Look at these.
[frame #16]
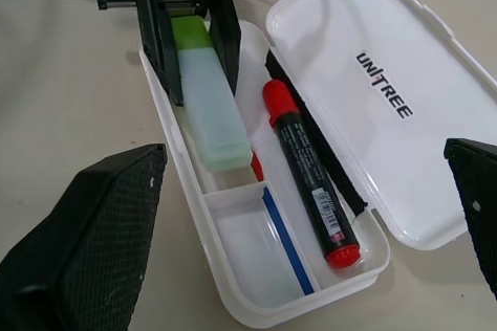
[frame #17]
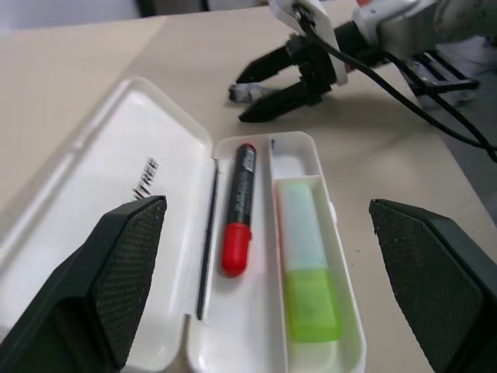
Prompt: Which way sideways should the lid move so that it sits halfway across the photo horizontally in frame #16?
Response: left

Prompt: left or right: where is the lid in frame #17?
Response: left

